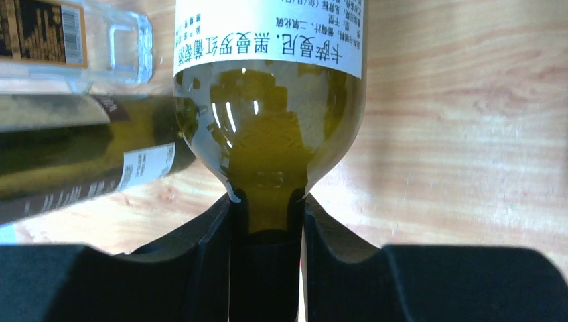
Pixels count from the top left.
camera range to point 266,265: 10.6 cm
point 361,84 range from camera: 10.7 cm
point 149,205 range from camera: 32.2 cm
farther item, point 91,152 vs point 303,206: Point 91,152
